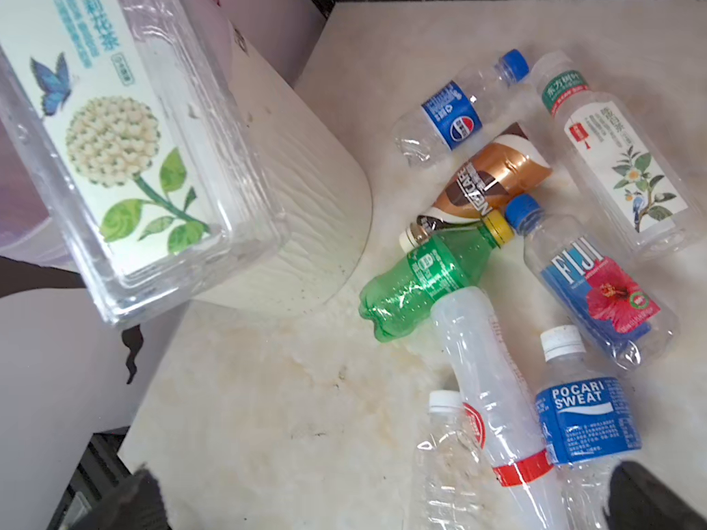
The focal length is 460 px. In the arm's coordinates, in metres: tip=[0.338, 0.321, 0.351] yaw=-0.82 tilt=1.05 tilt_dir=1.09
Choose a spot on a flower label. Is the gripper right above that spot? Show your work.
Flower label: at (108, 122)
Where the gripper would land: (595, 490)
Gap right in the image ≈ -0.057 m
Gap up in the image ≈ 0.082 m
Image right, in the arm's axes = (cos(yaw), sin(yaw)) = (cos(-0.82), sin(-0.82)) = (0.682, -0.731)
Image up, in the arm's axes = (-sin(yaw), cos(yaw)) = (0.731, 0.682)
Move = gap right × image right + gap up × image up = -0.057 × (0.682, -0.731) + 0.082 × (0.731, 0.682) = (0.021, 0.098) m
New position = tip + move = (0.338, 0.321) + (0.021, 0.098) = (0.359, 0.419) m
Distance to move = √(0.021² + 0.098²) = 0.100 m
Lined up (within 0.02 m)? 0.100 ≥ 0.02, so no
